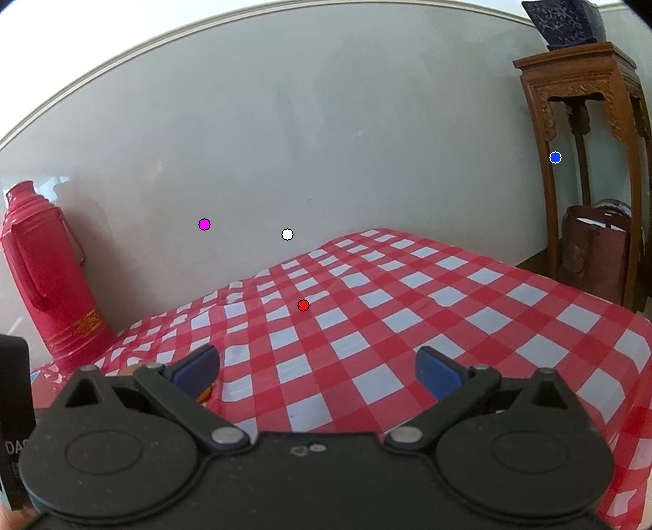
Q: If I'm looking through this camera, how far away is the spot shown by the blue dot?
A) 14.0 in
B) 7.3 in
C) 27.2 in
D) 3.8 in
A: C
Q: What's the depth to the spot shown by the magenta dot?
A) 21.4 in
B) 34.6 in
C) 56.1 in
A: A
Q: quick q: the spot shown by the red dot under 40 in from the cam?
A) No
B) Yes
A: B
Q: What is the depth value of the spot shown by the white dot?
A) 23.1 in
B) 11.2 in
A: A
